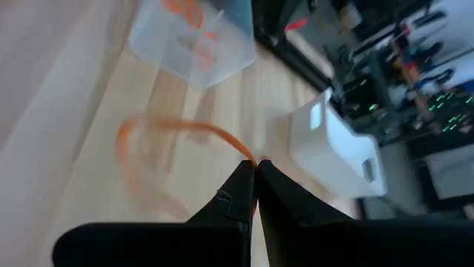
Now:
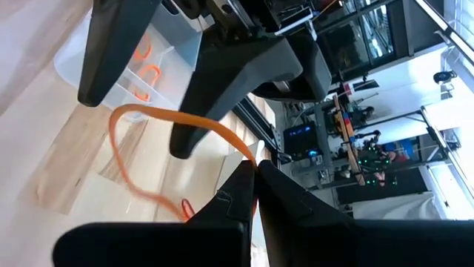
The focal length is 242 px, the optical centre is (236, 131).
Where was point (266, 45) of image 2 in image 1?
moved
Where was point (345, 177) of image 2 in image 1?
[414, 129]
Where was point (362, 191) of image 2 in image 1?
[438, 141]
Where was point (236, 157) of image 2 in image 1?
[304, 111]
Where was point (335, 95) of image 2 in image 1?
[390, 39]
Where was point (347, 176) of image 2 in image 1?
[416, 127]
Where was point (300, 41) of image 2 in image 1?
moved
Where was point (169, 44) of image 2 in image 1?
[217, 10]
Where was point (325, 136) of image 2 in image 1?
[384, 87]
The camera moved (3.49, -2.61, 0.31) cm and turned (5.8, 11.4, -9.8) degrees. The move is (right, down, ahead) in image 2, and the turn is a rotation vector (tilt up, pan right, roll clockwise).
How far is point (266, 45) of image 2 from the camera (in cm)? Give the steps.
In image 1: it moved, so can't triangulate
Depth ≈ 12.2 cm
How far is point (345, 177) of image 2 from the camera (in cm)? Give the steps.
In image 1: (414, 129)
Lens distortion: small
Corrected for the turn = (414, 129) rotated by (-5.8, -11.4, 9.8) degrees = (346, 176)
Disparity in x = 346 - 345 = 1 px, too small to triangulate
Depth ≈ 371.9 cm
